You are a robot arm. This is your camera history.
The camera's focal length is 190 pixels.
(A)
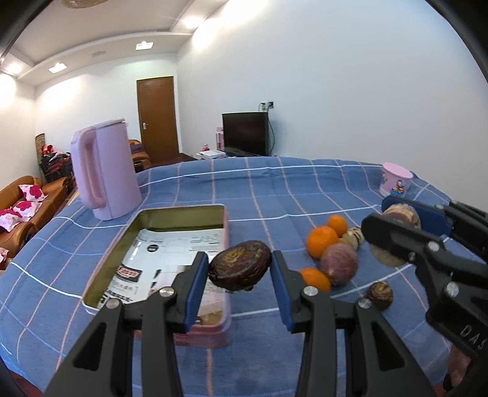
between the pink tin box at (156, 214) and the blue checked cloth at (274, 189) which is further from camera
the blue checked cloth
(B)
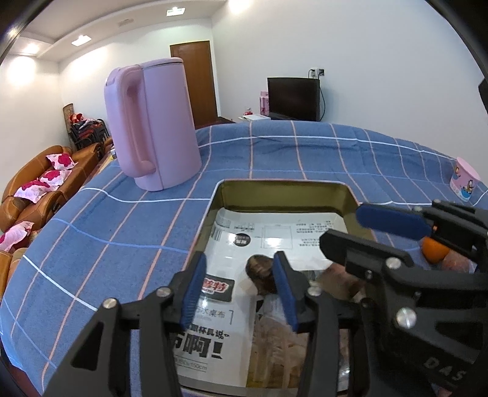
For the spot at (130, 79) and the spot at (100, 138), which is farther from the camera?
the spot at (100, 138)
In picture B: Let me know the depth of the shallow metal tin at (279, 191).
20.8 cm
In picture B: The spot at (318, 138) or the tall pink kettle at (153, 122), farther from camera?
the spot at (318, 138)
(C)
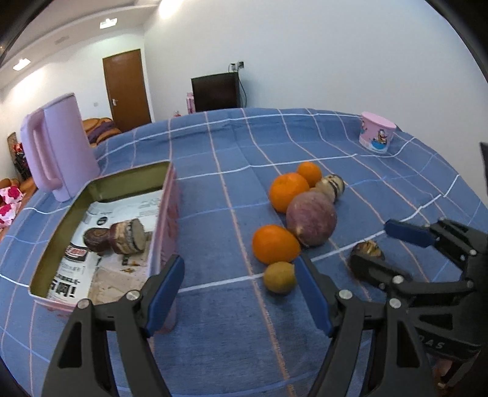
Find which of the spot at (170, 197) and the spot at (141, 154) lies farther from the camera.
the spot at (141, 154)
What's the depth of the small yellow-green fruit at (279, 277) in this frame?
12.6 cm
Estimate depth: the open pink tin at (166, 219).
15.8 cm
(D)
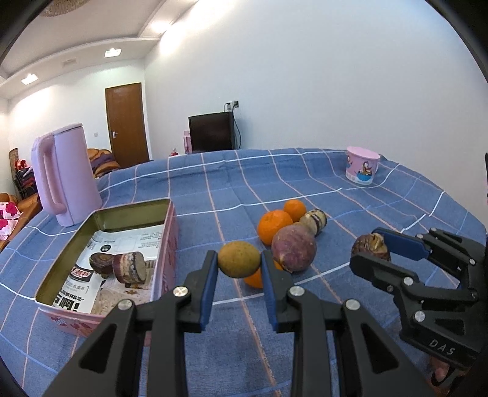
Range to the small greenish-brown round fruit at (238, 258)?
10.7 cm
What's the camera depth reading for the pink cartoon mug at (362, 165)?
39.7 cm
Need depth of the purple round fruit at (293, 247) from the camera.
17.2 cm
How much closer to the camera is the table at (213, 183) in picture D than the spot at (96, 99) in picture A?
213.2 cm
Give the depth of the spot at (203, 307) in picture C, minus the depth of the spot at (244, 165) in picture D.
-32.6 cm
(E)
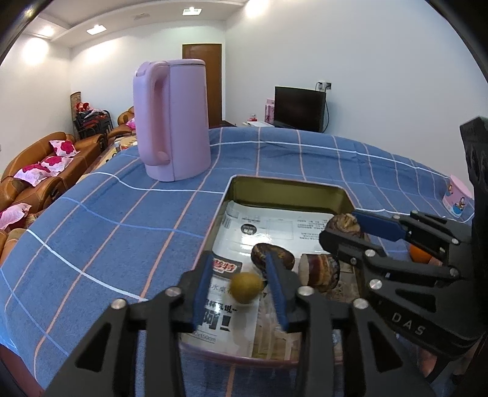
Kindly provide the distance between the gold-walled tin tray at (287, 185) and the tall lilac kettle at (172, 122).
19.9 cm
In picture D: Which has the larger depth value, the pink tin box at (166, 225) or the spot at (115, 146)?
the spot at (115, 146)
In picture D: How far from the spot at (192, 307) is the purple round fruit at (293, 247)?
12.4 cm
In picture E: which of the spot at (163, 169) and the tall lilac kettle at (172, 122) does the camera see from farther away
the spot at (163, 169)
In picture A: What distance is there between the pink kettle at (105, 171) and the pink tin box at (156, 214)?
16.2 cm
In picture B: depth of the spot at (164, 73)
20.2 cm
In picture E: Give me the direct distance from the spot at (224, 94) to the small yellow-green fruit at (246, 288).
449.9 cm
